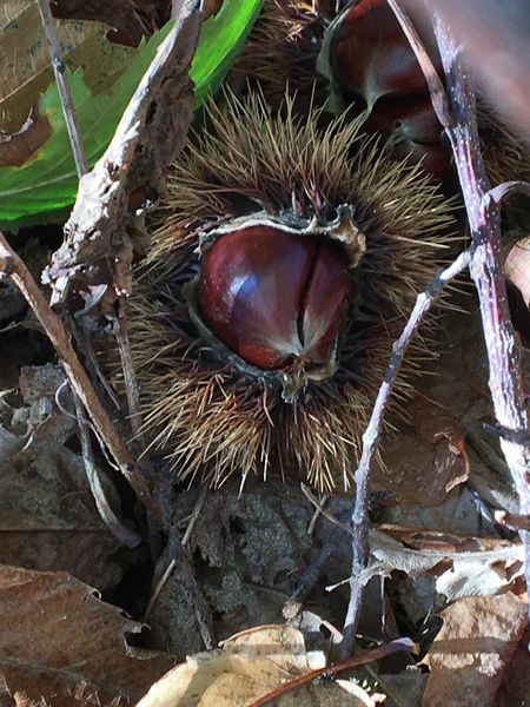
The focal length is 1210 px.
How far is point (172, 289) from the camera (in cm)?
24.9
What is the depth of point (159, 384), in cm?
24.6
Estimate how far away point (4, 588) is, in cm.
21.9
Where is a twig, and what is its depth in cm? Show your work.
Position in the image: (372, 442)
Edge pixels: (340, 654), (464, 251)
Size in pixels = √((464 - 340)² + (654 - 251)²) = 422 px
Actual size ≈ 7.7 cm
Distance = focal length × actual size / size in pixels = 1210 × 7.7 / 422 = 22.1 cm
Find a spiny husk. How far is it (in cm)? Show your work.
Position in the image: (384, 285)
Edge pixels: (218, 483), (338, 119)
Size in pixels = √((338 - 218)² + (483 - 119)²) = 383 px
Actual size ≈ 7.8 cm
Distance = focal length × actual size / size in pixels = 1210 × 7.8 / 383 = 24.6 cm
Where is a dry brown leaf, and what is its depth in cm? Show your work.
Position in the image: (449, 566)
Edge pixels: (329, 587), (519, 570)
Size in pixels = √((519 - 329)² + (587 - 570)²) = 191 px
Actual size ≈ 3.7 cm
Distance = focal length × actual size / size in pixels = 1210 × 3.7 / 191 = 23.4 cm
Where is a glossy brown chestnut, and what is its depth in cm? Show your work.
Position in the image: (275, 295)
Edge pixels: (204, 257), (338, 329)
Size in pixels = √((338 - 204)² + (329 - 257)²) = 152 px
Actual size ≈ 2.9 cm
Distance = focal length × actual size / size in pixels = 1210 × 2.9 / 152 = 23.1 cm
